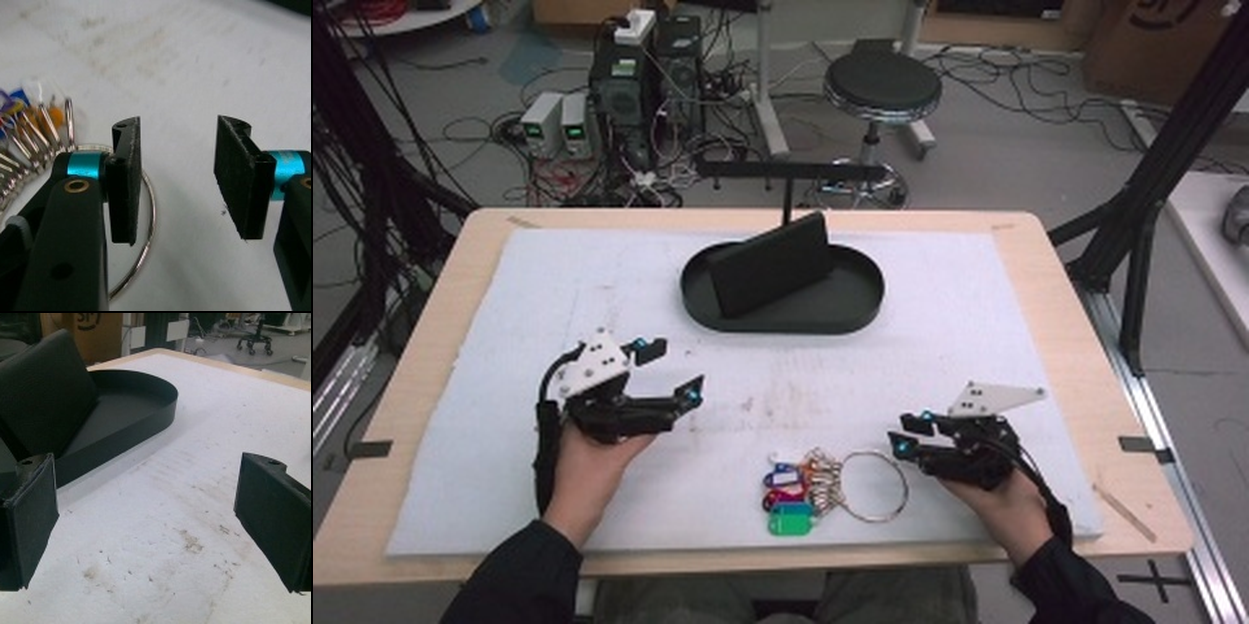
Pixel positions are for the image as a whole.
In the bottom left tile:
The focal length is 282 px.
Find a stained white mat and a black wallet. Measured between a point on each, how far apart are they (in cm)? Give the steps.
Stained white mat: at (171, 507), depth ≈ 23.0 cm
Black wallet: at (35, 391), depth ≈ 26.5 cm
Offset in the image plane ≈ 16.1 cm
Depth offset = 26.5 - 23.0 = 3.5 cm
Total distance = √(offset in the image plane² + depth offset²) = √(16.1² + 3.5²) = 16.5 cm
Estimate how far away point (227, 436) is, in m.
0.328
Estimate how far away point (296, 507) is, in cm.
7.5
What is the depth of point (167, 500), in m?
0.237
